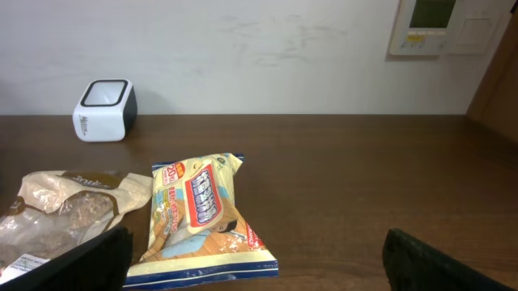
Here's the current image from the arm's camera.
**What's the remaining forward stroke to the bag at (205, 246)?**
About 10.3 cm.

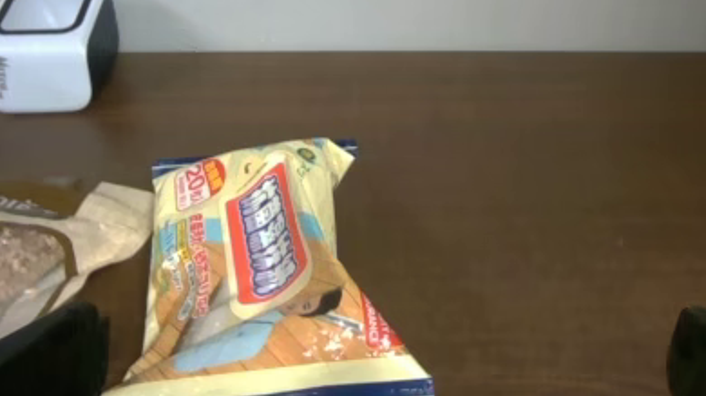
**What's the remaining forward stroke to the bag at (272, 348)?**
About 10.3 cm.

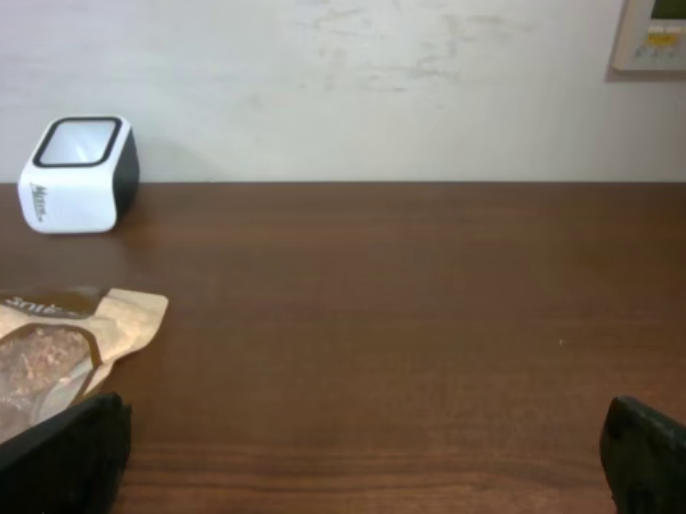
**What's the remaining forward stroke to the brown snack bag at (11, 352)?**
About 17.0 cm.

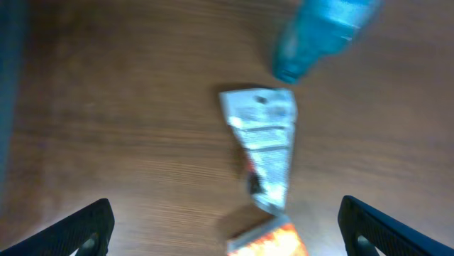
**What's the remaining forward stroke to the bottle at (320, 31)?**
About 8.6 cm.

